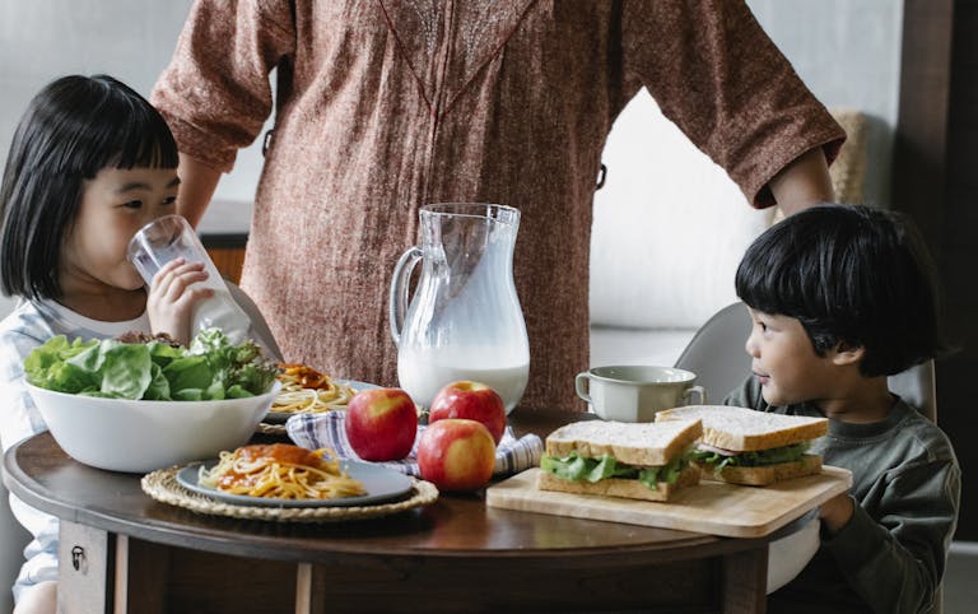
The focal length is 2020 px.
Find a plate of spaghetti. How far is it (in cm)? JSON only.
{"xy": [292, 479], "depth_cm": 200.7}
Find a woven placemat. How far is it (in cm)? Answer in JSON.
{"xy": [214, 507], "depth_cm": 197.2}
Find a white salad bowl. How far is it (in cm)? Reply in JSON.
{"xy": [147, 427], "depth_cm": 212.2}
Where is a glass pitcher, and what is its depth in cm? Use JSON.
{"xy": [461, 303], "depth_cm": 240.6}
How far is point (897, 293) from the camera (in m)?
2.644
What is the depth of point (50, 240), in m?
2.792
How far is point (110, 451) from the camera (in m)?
2.145
